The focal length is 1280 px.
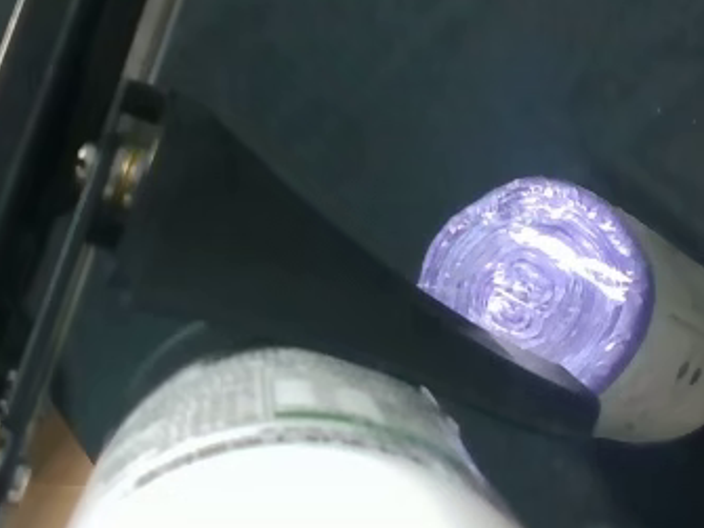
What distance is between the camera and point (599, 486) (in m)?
0.441

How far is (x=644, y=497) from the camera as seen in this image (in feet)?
1.424

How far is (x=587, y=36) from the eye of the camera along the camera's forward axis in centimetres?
47.5

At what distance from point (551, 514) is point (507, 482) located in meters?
0.019

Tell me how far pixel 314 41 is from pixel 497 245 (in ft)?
0.717

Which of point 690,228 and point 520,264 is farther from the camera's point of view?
point 690,228

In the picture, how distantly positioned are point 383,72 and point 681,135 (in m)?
0.122

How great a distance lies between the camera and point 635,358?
33.0cm

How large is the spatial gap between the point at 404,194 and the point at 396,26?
7.0cm

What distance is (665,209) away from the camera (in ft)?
1.475

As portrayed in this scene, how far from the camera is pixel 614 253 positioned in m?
0.328

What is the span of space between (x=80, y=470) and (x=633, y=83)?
0.917 feet

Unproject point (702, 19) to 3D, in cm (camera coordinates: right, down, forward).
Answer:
(12.1, -8.4, 45.7)

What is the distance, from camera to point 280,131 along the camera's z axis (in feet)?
1.745

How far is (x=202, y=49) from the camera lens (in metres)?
0.560

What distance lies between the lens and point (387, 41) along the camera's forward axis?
515 mm

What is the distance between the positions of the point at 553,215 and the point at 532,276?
0.017 metres

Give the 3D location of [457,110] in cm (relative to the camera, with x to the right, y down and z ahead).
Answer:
(4.0, -5.9, 49.5)

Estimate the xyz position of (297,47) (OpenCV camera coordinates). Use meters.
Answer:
(-0.023, -0.091, 0.536)
